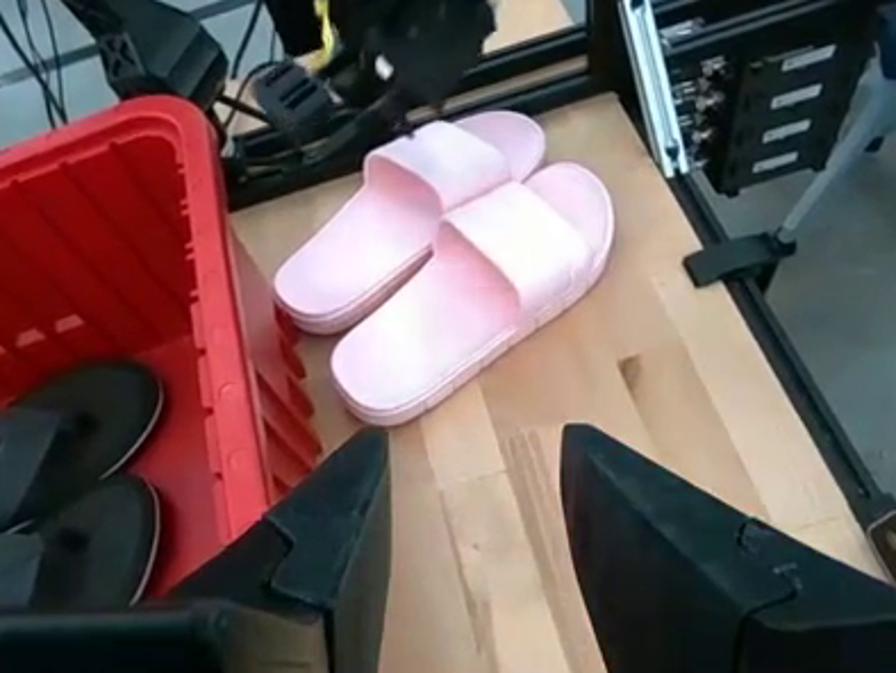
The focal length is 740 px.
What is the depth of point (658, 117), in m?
0.572
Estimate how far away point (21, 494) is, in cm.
48.7
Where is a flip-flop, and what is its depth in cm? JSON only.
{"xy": [42, 451], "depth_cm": 49.9}
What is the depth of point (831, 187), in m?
1.373
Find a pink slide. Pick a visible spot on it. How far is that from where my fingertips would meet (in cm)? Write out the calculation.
Where the fingertips would meet: at (477, 449), depth: about 11.0 cm
Pink slide: at (426, 173), depth: about 55.1 cm
Forward = object depth - fingertip depth = 55.1 - 11.0 = 44.1 cm
Right of the fingertips: about 0.3 cm
Down from the fingertips: about -12.9 cm
Distance = sqrt(forward^2 + right^2 + down^2) = sqrt(44.1^2 + 0.3^2 + (-12.9)^2) = 45.9 cm
